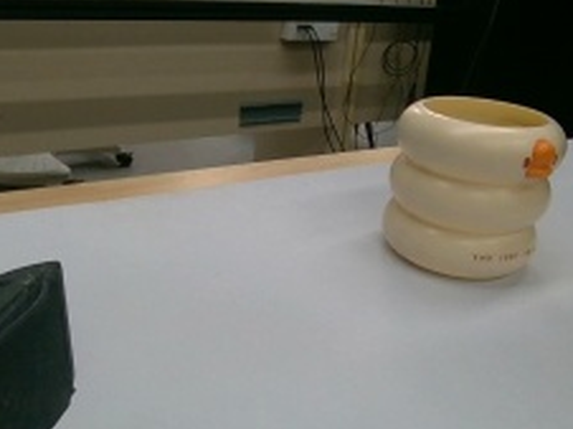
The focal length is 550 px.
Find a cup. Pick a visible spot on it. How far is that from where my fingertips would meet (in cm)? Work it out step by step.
Where the fingertips would meet: pixel (313, 285), depth ≈ 11.4 cm
Cup: pixel (485, 145), depth ≈ 31.1 cm
Forward = object depth - fingertip depth = 31.1 - 11.4 = 19.7 cm
Right of the fingertips ≈ 11.4 cm
Down from the fingertips ≈ -6.6 cm
Straight-line distance = sqrt(forward^2 + right^2 + down^2) = sqrt(19.7^2 + 11.4^2 + (-6.6)^2) = 23.7 cm
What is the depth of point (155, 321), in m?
0.296
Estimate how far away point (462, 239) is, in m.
0.340
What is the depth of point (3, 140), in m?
1.355
